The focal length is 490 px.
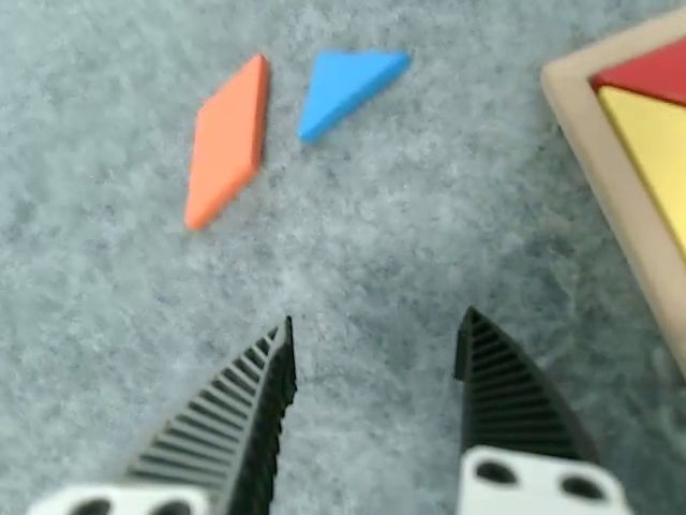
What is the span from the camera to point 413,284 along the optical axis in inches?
6.52

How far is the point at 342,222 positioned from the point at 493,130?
2.42 inches

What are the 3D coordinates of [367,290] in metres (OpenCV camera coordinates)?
(0.012, 0.013, 0.170)

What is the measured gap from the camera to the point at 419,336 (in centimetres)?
16.2

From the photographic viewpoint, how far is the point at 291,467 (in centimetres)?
16.8

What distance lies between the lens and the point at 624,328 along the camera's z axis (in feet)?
0.472

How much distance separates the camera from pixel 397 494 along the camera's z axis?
0.157 metres

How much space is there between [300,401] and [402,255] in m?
0.062

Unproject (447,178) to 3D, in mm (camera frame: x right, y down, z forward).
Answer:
(40, -26, 169)

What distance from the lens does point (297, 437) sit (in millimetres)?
169

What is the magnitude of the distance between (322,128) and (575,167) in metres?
0.091

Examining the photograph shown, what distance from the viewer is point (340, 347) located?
0.170 meters

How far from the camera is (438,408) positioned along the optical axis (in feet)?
0.514

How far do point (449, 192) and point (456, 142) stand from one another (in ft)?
0.062

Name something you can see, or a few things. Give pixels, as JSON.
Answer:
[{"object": "blue triangle", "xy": [349, 88]}, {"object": "orange parallelogram", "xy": [225, 141]}]
